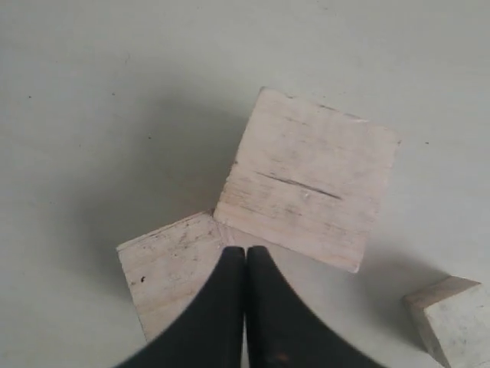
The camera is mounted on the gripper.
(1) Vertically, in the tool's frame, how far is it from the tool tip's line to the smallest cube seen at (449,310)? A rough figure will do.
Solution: Go 8 centimetres down.
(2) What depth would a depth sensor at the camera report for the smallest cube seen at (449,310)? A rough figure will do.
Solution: It's roughly 22 centimetres from the lens.
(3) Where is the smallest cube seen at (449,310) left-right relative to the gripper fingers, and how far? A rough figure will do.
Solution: Something like 12 centimetres right.
